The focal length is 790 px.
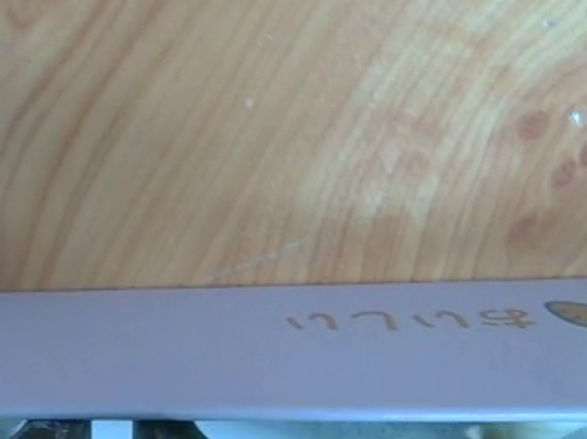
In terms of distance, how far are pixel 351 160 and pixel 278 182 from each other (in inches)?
0.53

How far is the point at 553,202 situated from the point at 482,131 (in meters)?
0.019

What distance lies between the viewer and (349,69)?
0.146 metres

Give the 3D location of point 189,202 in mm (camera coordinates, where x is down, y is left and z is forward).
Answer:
(-3, 20, 150)

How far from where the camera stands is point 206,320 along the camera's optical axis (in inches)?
5.53

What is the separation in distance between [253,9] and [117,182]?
0.129 ft

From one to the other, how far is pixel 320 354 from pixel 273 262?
0.029m

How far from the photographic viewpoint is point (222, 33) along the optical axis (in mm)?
143

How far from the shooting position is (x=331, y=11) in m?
0.144

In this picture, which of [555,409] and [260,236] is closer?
[555,409]

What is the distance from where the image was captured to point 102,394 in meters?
0.114

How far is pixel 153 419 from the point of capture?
0.355 ft

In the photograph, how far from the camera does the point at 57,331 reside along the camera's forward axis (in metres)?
0.134

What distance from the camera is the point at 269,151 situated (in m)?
0.149

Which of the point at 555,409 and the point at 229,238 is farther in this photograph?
the point at 229,238

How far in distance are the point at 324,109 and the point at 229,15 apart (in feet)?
0.078

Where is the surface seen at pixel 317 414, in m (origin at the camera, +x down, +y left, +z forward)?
(0.028, -0.003, 0.115)

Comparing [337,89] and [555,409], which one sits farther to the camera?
[337,89]

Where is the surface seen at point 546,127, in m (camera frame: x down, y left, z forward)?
(-0.016, -0.043, 0.152)

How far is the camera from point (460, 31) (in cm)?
14.6

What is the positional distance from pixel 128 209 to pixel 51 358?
0.036 meters
